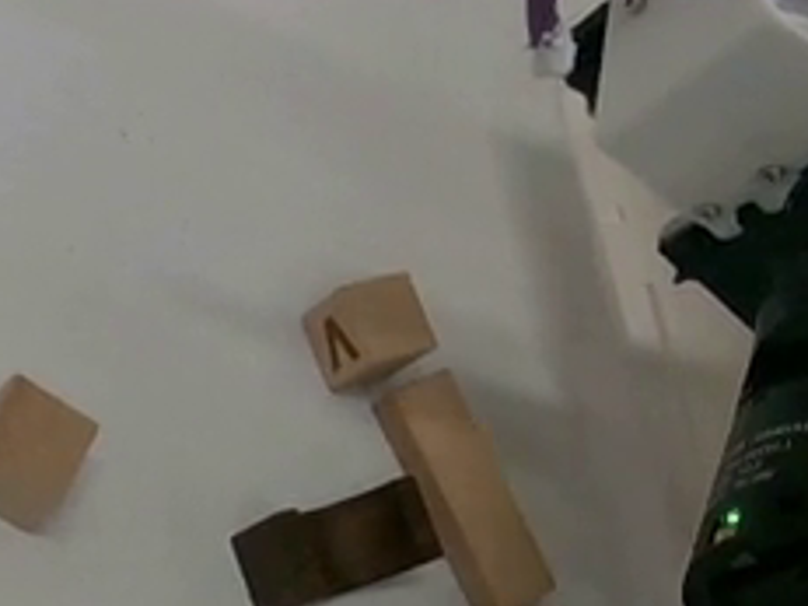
### With y measured upward from the image's bottom edge, which of the tan cube at pixel (365, 331) or the block at pixel (22, 453) comes first when sorting by y ascending?
The block

### If you reflected this image in a mirror held along its bottom edge, would the reflection show the tan cube at pixel (365, 331) to the right or left of the block at pixel (22, 453)?
Right

### Suppose the block at pixel (22, 453) is centered in the frame; which way should the camera turn to center the tan cube at pixel (365, 331) instead, right or left?
Right

